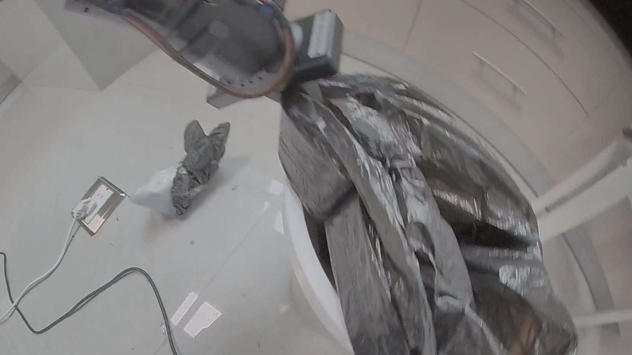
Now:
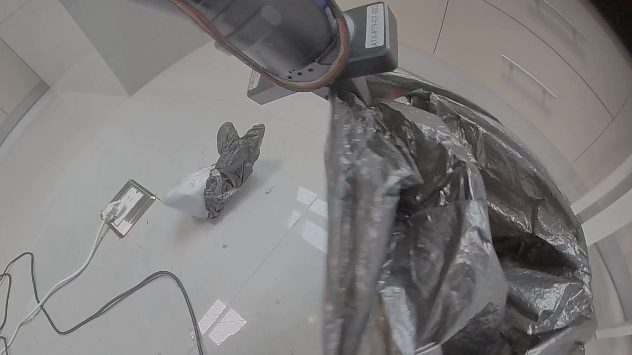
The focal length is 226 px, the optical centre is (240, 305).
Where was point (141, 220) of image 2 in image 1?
[111, 217]
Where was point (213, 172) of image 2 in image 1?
[180, 170]
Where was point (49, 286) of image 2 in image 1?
[23, 286]
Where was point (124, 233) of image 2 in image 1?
[95, 230]
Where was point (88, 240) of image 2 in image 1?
[60, 238]
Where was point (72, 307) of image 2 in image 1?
[46, 305]
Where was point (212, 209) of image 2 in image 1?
[179, 206]
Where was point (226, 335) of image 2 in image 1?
[200, 327]
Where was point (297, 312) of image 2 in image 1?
[262, 304]
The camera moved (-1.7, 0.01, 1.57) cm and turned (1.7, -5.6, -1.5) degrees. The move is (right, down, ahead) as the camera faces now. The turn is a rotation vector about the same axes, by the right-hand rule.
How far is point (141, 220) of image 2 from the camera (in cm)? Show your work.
In image 1: (111, 217)
Lens distortion: too large to triangulate
Estimated depth ≈ 44.0 cm
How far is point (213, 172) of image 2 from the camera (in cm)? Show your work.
In image 1: (180, 170)
Lens distortion: too large to triangulate
Estimated depth ≈ 33.7 cm
